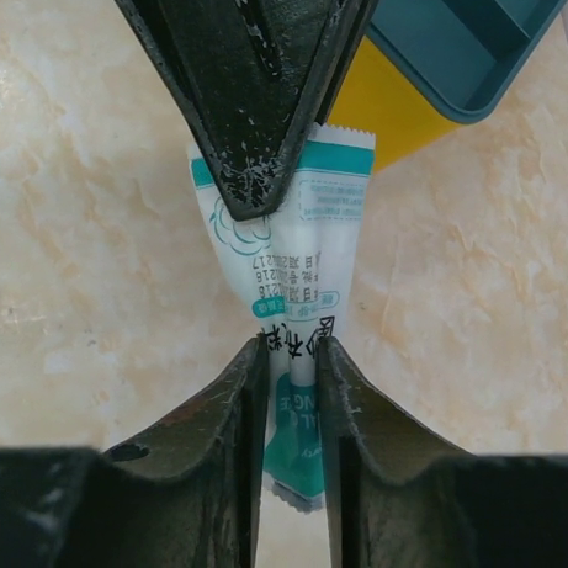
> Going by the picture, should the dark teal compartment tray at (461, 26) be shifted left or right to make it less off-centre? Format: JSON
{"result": "left"}
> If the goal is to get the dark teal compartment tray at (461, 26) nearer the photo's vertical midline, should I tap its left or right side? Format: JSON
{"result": "right"}
